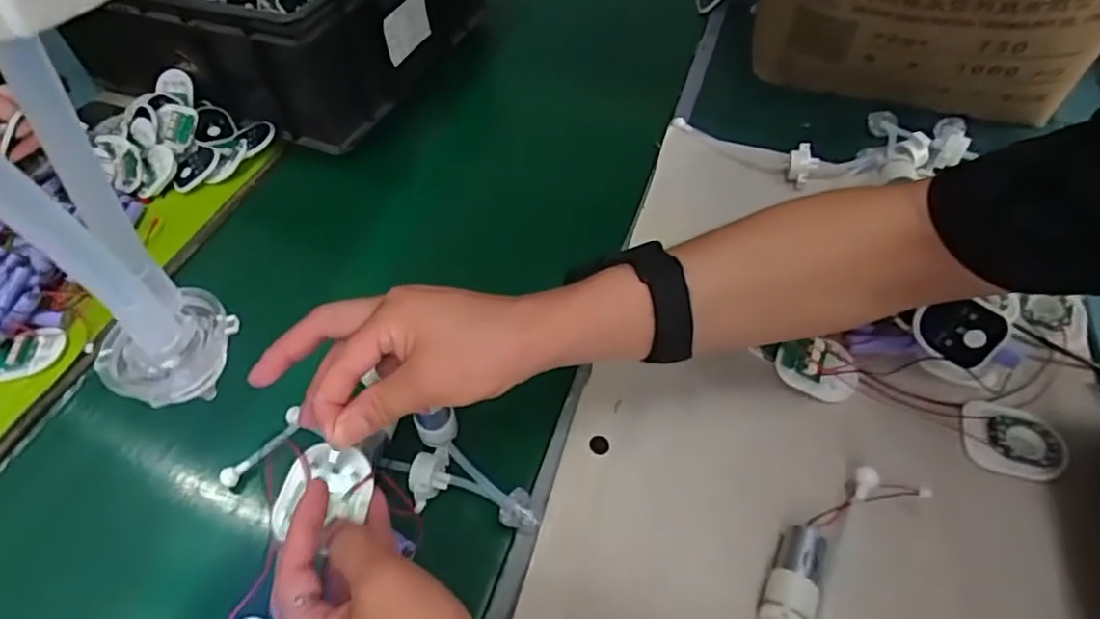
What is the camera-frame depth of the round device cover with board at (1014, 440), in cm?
42.6
